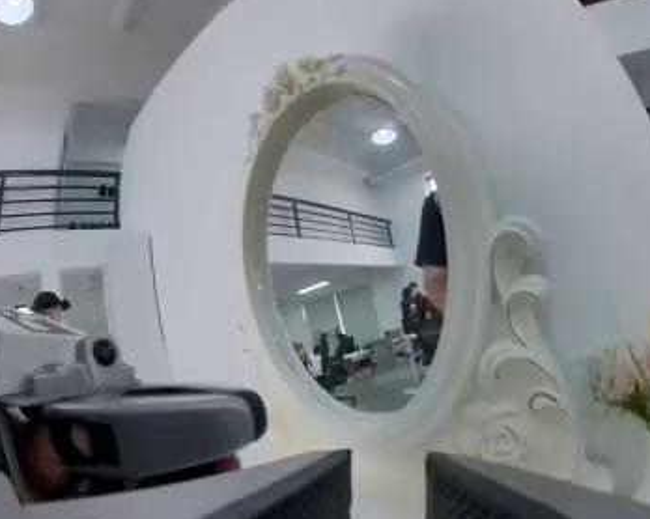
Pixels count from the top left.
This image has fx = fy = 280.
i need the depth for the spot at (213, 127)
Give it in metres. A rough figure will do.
Approximately 0.97 metres.
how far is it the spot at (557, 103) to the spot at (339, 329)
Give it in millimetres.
Best guess: 472 millimetres.
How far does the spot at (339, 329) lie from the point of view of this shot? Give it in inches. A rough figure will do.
Somewhere near 20 inches.
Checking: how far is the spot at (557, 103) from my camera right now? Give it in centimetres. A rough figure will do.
24 centimetres or so.
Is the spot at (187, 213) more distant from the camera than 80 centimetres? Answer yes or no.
yes
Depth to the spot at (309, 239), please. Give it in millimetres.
Its depth is about 583 millimetres.
